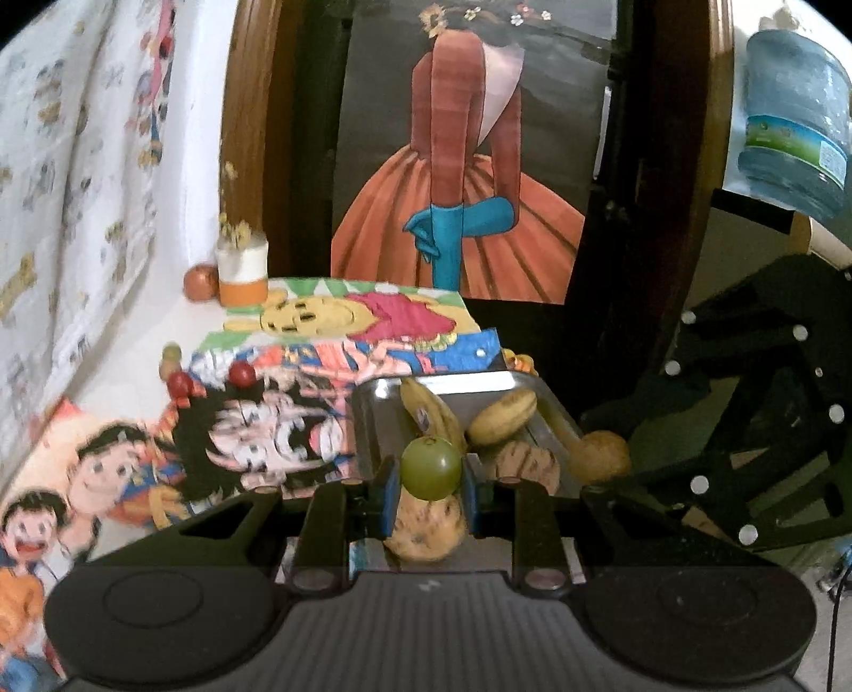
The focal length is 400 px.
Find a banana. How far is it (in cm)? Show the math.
Position in the image: (495, 423)
Opposite edges: (492, 404), (513, 434)
Size in the image = √((513 - 492)² + (434 - 404)²) = 37 px
Physical size ≈ 3.2 cm
Depth = focal length × physical size / size in the image = 400 × 3.2 / 37 = 34.6 cm
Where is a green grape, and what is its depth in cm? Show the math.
Position in the image: (430, 464)
Opposite edges: (431, 436), (431, 500)
Size in the image = 500 - 436 = 64 px
Physical size ≈ 2.6 cm
Depth = focal length × physical size / size in the image = 400 × 2.6 / 64 = 16.2 cm
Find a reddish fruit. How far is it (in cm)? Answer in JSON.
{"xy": [240, 373], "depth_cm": 37.3}
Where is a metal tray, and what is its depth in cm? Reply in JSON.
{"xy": [386, 426], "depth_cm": 35.5}
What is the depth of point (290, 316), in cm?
54.1
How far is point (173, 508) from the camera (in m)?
0.233
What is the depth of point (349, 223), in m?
0.807
